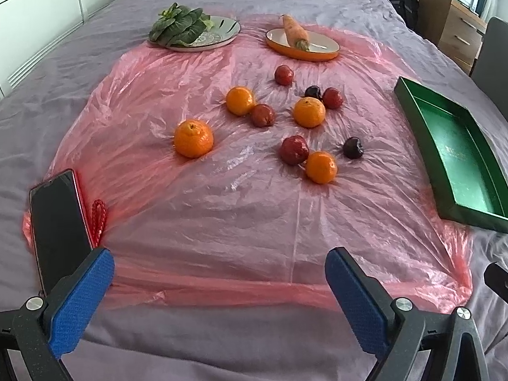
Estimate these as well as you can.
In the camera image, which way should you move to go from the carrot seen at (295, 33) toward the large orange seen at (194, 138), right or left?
left
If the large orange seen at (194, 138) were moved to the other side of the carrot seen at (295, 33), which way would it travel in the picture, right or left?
right
